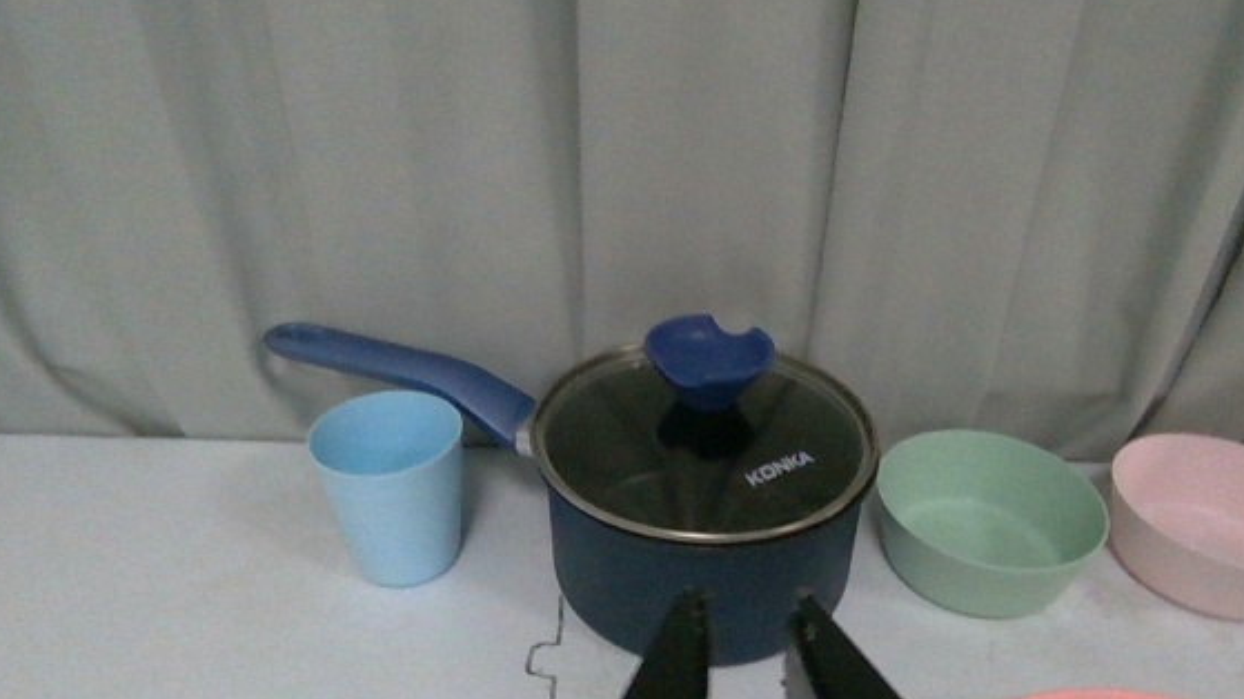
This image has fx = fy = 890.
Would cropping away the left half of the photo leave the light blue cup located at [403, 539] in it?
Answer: no
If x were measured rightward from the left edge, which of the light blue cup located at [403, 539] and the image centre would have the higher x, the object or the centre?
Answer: the centre
